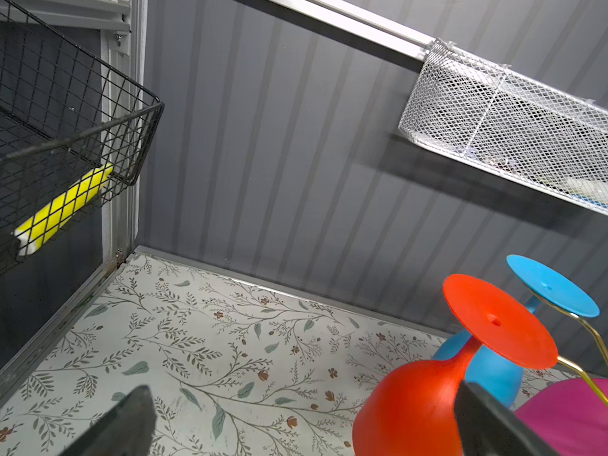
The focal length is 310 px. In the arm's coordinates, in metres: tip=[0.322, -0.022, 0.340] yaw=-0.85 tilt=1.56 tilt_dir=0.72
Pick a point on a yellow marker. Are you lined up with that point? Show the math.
Yellow marker: at (62, 209)
Going straight down, the gripper lands: below the image
Error right in the image ≈ -0.157 m
Error up in the image ≈ 0.133 m
Image right, in the arm's axes = (cos(yaw), sin(yaw)) = (cos(-0.85), sin(-0.85)) = (0.660, -0.751)
Image up, in the arm's axes = (-sin(yaw), cos(yaw)) = (0.751, 0.660)
Move = error right · image right + error up · image up = -0.157 · (0.660, -0.751) + 0.133 · (0.751, 0.660) = (-0.004, 0.206) m
Goal = tip + move = (0.322, -0.022) + (-0.004, 0.206) = (0.318, 0.184) m
Length of the move = √((-0.004)² + 0.206²) = 0.206 m
Lined up (within 0.02 m)? 0.206 ≥ 0.02, so no
